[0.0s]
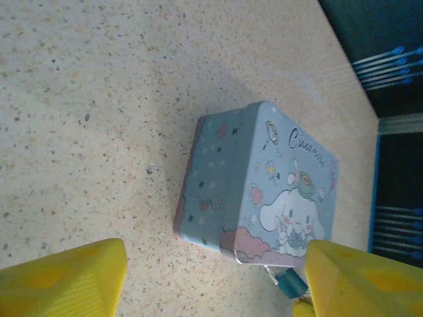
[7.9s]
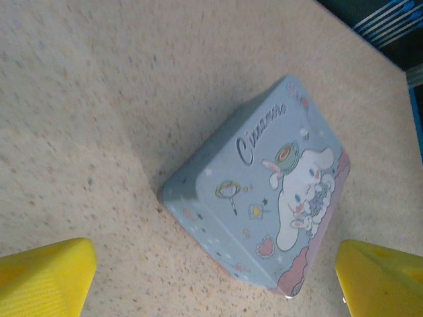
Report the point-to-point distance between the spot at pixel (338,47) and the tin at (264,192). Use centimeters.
43 cm.
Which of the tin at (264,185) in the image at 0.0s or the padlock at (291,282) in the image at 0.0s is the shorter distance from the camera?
The tin.
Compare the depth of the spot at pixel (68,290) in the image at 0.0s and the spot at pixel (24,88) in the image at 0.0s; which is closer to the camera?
The spot at pixel (68,290) in the image at 0.0s.
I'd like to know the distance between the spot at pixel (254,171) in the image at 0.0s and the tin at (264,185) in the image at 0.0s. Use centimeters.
2 cm.
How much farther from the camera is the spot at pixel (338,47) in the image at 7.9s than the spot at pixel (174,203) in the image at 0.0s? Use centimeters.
26 cm.
